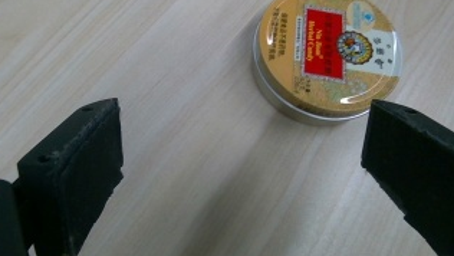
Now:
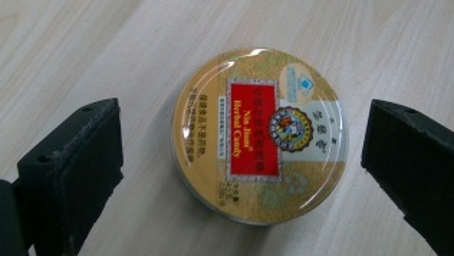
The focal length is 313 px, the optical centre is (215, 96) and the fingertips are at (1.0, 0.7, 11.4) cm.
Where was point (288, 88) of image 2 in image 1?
[353, 18]
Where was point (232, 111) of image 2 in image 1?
[307, 28]
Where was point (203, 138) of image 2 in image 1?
[283, 44]
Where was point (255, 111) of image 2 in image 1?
[325, 30]
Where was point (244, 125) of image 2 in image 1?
[317, 40]
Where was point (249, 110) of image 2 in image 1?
[321, 29]
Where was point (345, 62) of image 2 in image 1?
[398, 17]
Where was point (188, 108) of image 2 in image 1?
[272, 21]
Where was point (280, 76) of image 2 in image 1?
[348, 9]
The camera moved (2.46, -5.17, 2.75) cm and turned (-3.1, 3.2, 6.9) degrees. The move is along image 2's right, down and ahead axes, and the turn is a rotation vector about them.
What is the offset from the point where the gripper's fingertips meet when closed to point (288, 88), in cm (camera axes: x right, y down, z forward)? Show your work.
Same point in image 1: (353, 18)
Lens distortion: small
Corrected for the turn = (353, 18) rotated by (3.1, -3.2, -6.9) degrees = (323, -13)
Disparity in y = -13 - 88 = -101 px
Pixels from centre = -13 - 96 = -109 px
Depth = (focal length * move down - pixels from centre * move ahead) / disparity = (313 * (-5.17) - (-109) * 2.75) / (-101) = (-1618.21 - (-299.75)) / (-101) = -1318.46 / (-101) = 13.1 cm
Right of the camera = (x - centre x) * depth / focal length = (288 - 215) * 13.1 / 313 = 3.1 cm
Down from the camera = (y - centre y) * depth / focal length = (88 - 96) * 13.1 / 313 = -0.3 cm
Offset = (right, down, depth) - fingertips = (3.1, -0.3, 13.1) - (1.0, 0.7, 11.4) = (2.1, -1.0, 1.7) cm
Would closing now pinch that exact spot? no
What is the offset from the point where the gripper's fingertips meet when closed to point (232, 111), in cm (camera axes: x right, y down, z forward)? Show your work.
Same point in image 1: (307, 28)
Lens distortion: small
Corrected for the turn = (307, 28) rotated by (3.1, -3.2, -6.9) degrees = (280, 2)
Disparity in y = 2 - 111 = -109 px
Pixels from centre = 2 - 96 = -94 px
Depth = (focal length * move down - pixels from centre * move ahead) / disparity = (313 * (-5.17) - (-94) * 2.75) / (-109) = (-1618.21 - (-258.5)) / (-109) = -1359.71 / (-109) = 12.5 cm
Right of the camera = (x - centre x) * depth / focal length = (232 - 215) * 12.5 / 313 = 0.7 cm
Down from the camera = (y - centre y) * depth / focal length = (111 - 96) * 12.5 / 313 = 0.6 cm
Offset = (right, down, depth) - fingertips = (0.7, 0.6, 12.5) - (1.0, 0.7, 11.4) = (-0.3, -0.1, 1.1) cm
Would closing now pinch that exact spot? maybe
